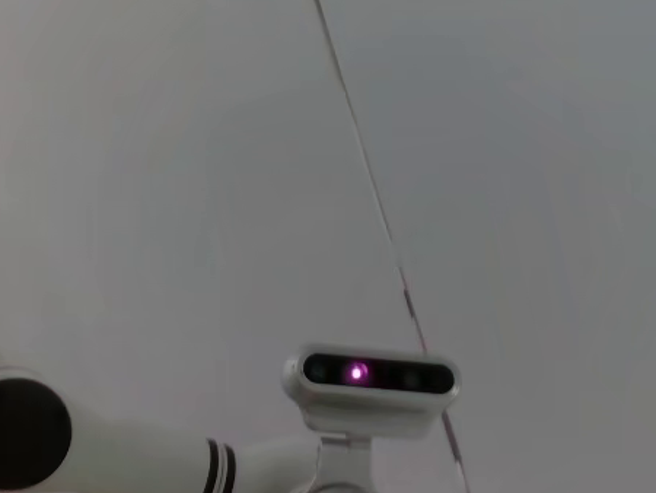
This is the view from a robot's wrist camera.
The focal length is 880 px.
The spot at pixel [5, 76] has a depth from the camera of 81.3 centimeters.
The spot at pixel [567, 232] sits 76.4 centimeters from the camera.
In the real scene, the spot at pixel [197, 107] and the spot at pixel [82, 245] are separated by 16.3 centimeters, point to point.
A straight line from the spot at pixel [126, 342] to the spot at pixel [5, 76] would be 27.0 centimeters long.
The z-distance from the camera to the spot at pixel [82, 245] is 79.4 centimeters.
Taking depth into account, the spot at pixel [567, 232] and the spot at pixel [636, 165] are 8.2 centimeters apart.
